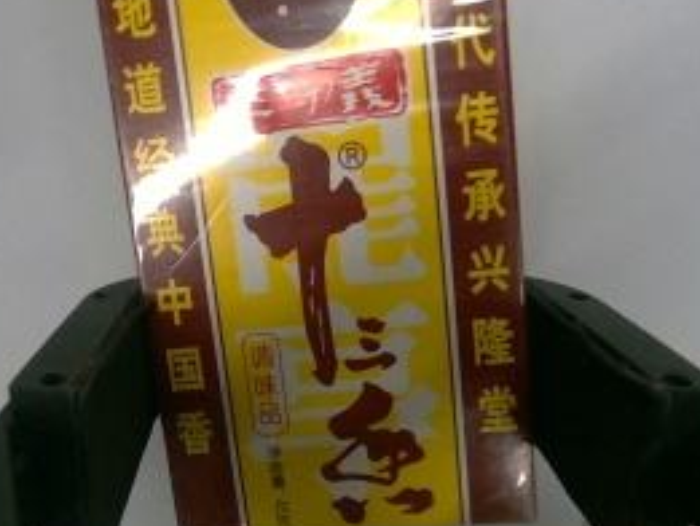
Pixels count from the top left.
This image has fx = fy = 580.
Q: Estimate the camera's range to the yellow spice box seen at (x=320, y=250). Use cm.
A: Looks like 7.9 cm.
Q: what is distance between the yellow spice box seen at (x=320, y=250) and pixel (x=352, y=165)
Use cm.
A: That's roughly 1.2 cm.
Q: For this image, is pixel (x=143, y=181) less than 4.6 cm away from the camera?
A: No.
